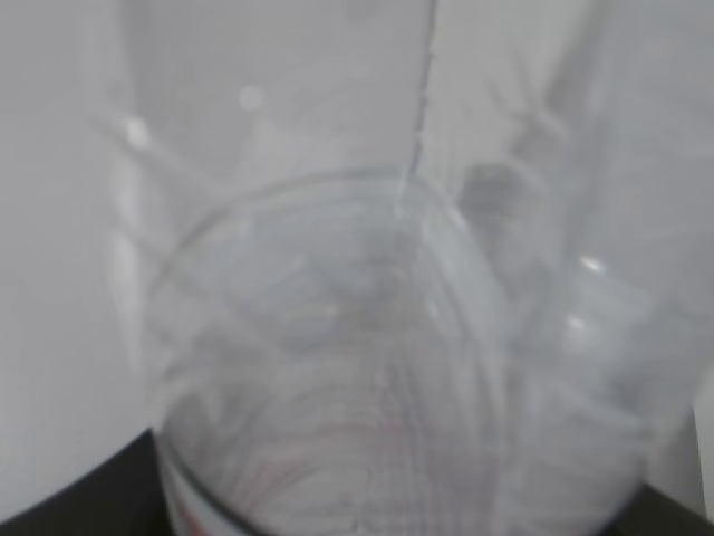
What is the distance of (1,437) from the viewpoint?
0.255 meters

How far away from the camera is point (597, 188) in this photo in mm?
312

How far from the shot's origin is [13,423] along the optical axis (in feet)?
0.844

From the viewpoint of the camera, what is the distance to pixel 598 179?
0.313 m

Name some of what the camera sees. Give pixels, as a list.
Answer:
- blurred bottle [368,369]
